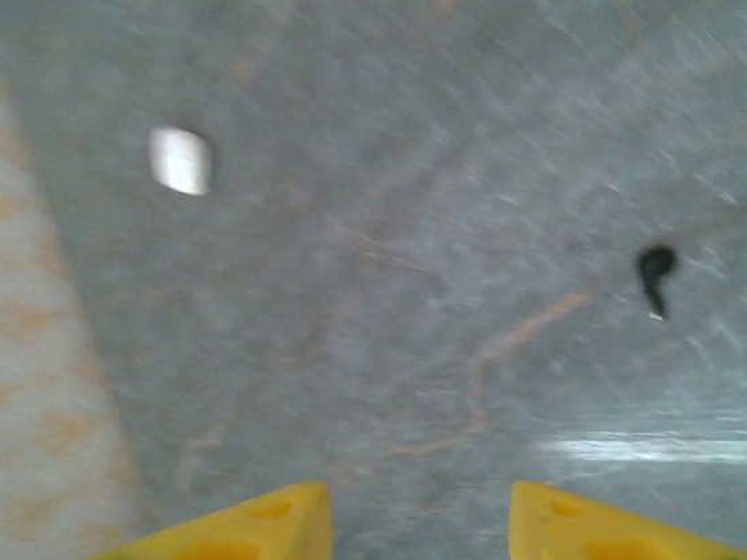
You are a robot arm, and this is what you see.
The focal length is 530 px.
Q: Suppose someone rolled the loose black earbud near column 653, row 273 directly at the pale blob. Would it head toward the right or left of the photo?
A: left
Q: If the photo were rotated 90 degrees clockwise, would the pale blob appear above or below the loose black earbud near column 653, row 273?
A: above
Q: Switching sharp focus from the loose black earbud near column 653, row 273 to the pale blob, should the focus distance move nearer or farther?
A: farther
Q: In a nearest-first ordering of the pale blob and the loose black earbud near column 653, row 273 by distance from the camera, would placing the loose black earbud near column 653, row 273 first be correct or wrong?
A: correct
